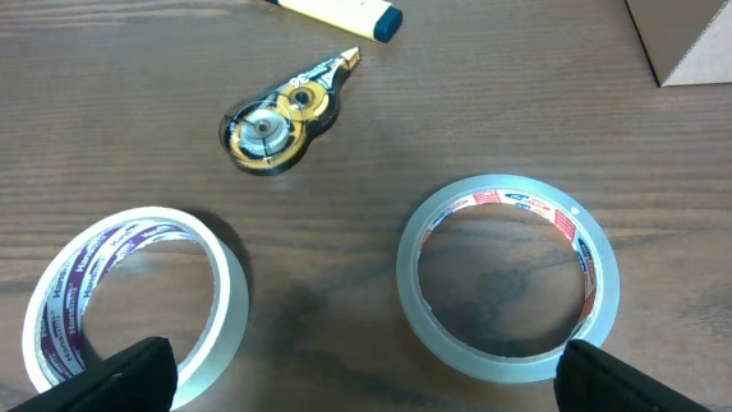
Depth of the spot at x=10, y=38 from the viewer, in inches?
Estimated at 12 in.
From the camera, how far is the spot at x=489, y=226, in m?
I'd say 0.20 m.
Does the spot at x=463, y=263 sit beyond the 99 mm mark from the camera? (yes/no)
Yes
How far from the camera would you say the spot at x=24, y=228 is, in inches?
It's 9 in away.
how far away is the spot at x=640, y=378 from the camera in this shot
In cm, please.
The depth is 7 cm.
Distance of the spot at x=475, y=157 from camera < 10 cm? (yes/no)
No
